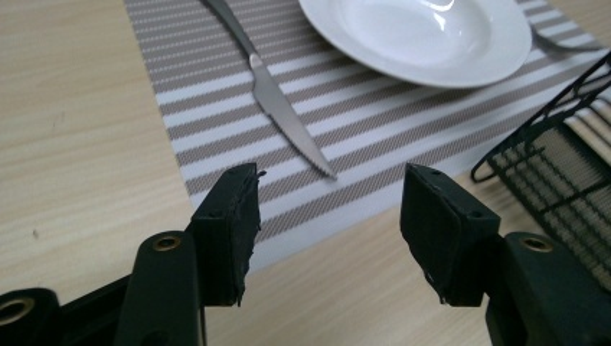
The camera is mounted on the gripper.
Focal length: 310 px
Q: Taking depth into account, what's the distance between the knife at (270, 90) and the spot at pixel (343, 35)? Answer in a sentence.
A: The distance of the knife at (270, 90) from the spot at pixel (343, 35) is about 7.4 centimeters.
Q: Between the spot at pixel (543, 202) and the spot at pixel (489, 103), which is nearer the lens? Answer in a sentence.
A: Between the spot at pixel (489, 103) and the spot at pixel (543, 202), the one that comes first in depth is the spot at pixel (543, 202).
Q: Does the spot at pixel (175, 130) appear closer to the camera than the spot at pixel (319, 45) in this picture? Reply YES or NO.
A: YES
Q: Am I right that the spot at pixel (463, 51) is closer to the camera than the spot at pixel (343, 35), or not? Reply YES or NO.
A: NO
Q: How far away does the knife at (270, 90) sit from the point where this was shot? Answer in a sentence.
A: By my estimate, the knife at (270, 90) is 24.5 centimeters from the camera.
